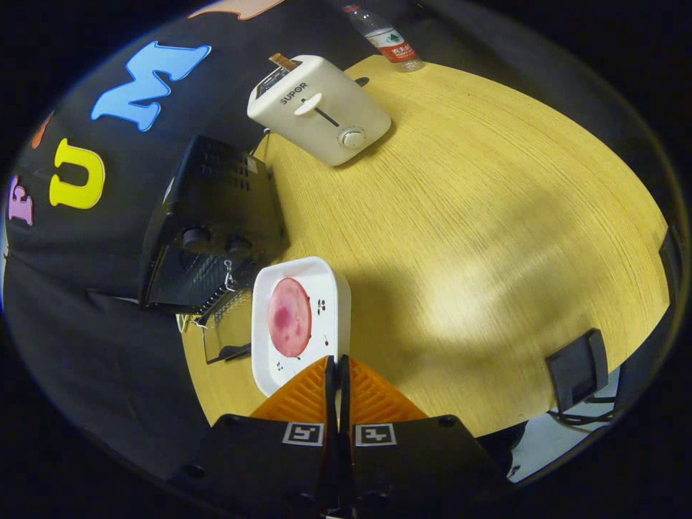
[request] The white plate at pixel x=339, y=302 from the wooden table at pixel x=490, y=216, distance? (in inches)
[reply] It's about 6.4 inches.
[request] The open toaster oven at pixel x=205, y=223 from point x=314, y=215, distance? (in inches)
[reply] It's about 6.2 inches.
[request] Point x=300, y=183 from point x=419, y=197, distance? (in inches)
[reply] It's about 8.8 inches.
[request] Point x=194, y=153 from point x=497, y=383, distance? (in inches)
[reply] It's about 20.1 inches.
